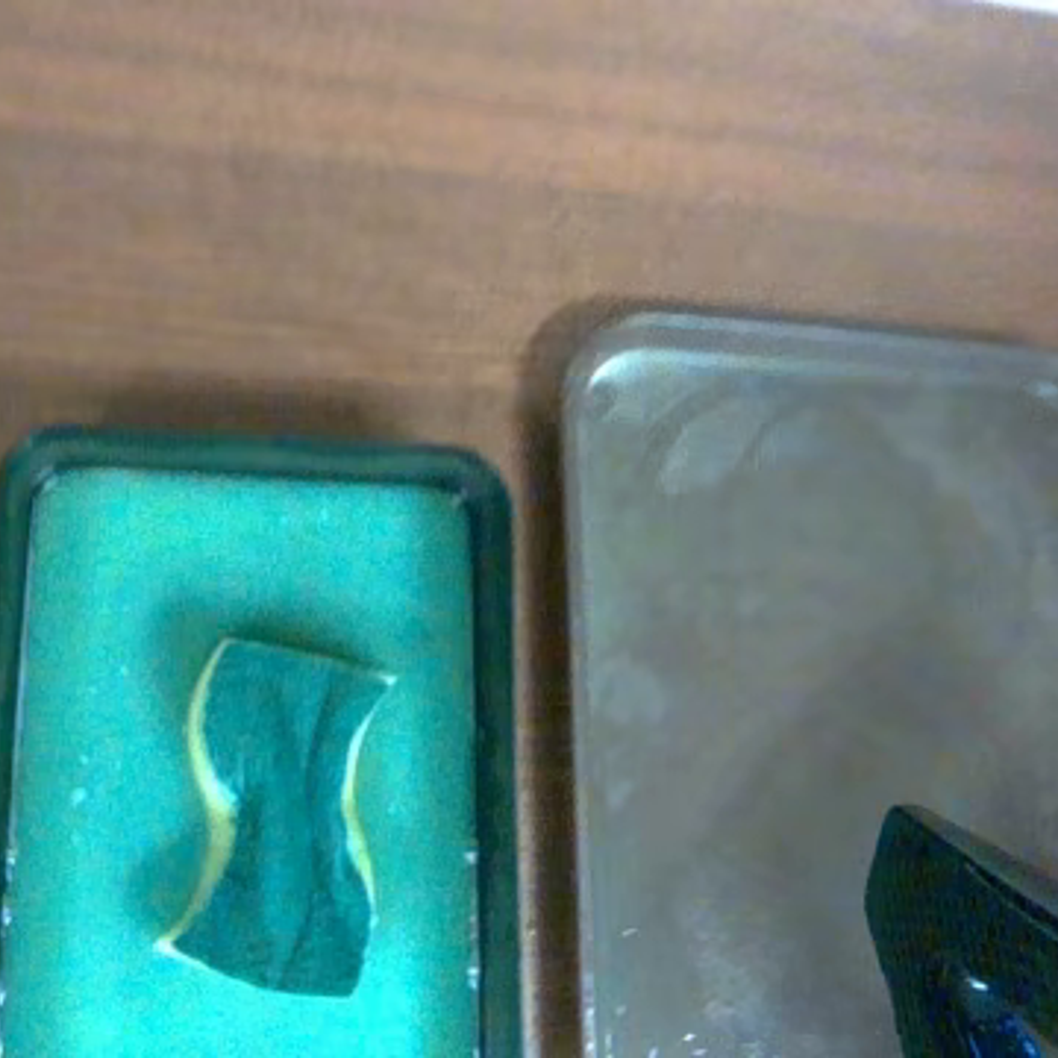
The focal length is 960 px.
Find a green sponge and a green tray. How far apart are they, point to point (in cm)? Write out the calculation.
Green sponge: pixel (277, 921), depth ≈ 32.8 cm
Green tray: pixel (63, 451), depth ≈ 35.6 cm
Difference across the image ≈ 18.5 cm
Depth difference = 35.6 - 32.8 = 2.8 cm
Distance = sqrt(difference across the image^2 + depth difference^2) = sqrt(18.5^2 + 2.8^2) = 18.7 cm
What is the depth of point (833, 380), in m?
0.459
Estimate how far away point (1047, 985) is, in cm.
7.1
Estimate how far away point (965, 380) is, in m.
0.475
